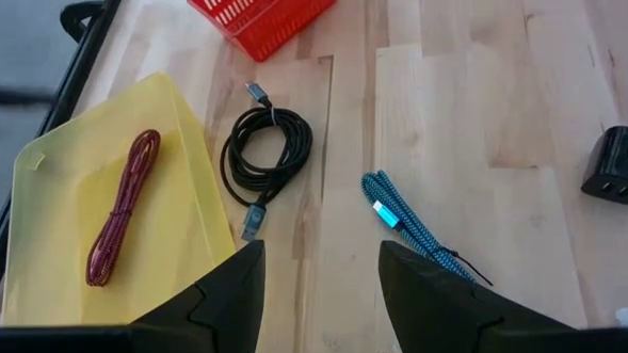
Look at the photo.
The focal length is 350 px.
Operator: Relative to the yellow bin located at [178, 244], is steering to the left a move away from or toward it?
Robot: toward
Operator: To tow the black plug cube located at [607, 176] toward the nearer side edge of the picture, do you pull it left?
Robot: no
